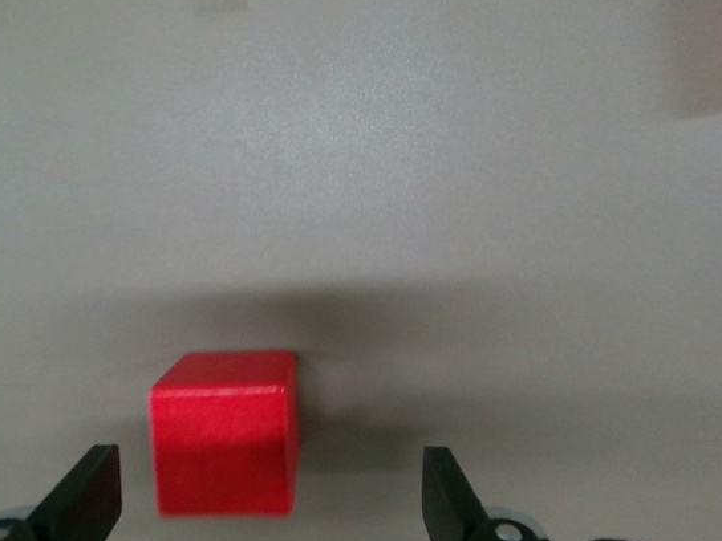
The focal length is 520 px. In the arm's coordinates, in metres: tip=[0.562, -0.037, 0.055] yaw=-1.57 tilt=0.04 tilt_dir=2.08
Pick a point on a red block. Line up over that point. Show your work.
Red block: at (223, 410)
Going straight down, the gripper lands at: (278, 434)
Offset right in the image: about -0.019 m
Offset up in the image: about 0.009 m
Image right, in the arm's axes = (cos(yaw), sin(yaw)) = (cos(-1.57), sin(-1.57)) = (0.001, -1.000)
Image up, in the arm's axes = (-sin(yaw), cos(yaw)) = (1.000, 0.001)
Move = offset right * image right + offset up * image up = -0.019 * (0.001, -1.000) + 0.009 * (1.000, 0.001) = (0.009, 0.019) m
Target = tip + move = (0.562, -0.037) + (0.009, 0.019) = (0.571, -0.018) m
Distance to move = sqrt(0.009^2 + 0.019^2) = 0.021 m
Lined up before moving (within 0.02 m)? 0.021 >= 0.02, so no
